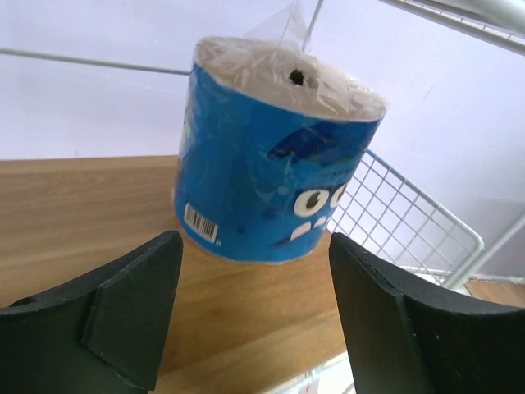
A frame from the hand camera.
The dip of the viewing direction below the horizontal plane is 34°.
